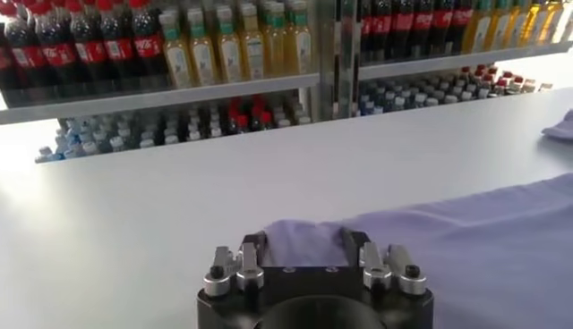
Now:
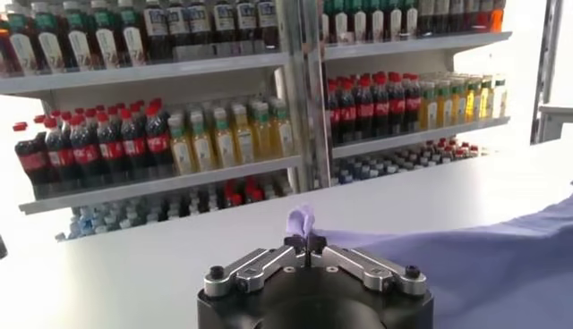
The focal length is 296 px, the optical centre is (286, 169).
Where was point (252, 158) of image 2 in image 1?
[261, 73]
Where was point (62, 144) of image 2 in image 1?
[27, 39]
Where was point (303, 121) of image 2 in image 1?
[324, 30]
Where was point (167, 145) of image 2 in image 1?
[160, 49]
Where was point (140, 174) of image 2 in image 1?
[128, 85]
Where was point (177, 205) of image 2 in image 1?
[175, 123]
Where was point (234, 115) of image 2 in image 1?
[241, 16]
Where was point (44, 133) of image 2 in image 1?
[2, 23]
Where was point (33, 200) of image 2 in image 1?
[5, 109]
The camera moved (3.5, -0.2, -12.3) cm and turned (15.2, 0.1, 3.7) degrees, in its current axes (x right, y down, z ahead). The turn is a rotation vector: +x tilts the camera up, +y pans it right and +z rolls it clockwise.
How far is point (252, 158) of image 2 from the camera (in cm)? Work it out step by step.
Match in image 1: (261, 73)
Lens distortion: small
Without the rotation = (261, 73) rotated by (-15.2, -0.1, -3.7) degrees = (258, 156)
Parallax in x = 258 - 252 = 6 px, too small to triangulate
Depth ≈ 104.2 cm
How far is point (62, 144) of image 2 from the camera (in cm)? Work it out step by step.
Match in image 1: (27, 39)
Lens distortion: small
Without the rotation = (27, 39) rotated by (-15.2, -0.1, -3.7) degrees = (39, 140)
Parallax in x = 39 - 62 = -23 px
Pixels from centre = 39 - 286 = -247 px
Depth = (focal length · move right - pixels from centre · move ahead) / parallax = (296 · 3.5 - (-247) · (-12.3)) / (-23) = (1036 - 3038.1) / (-23) = -2002.1 / (-23) = 87.0 cm
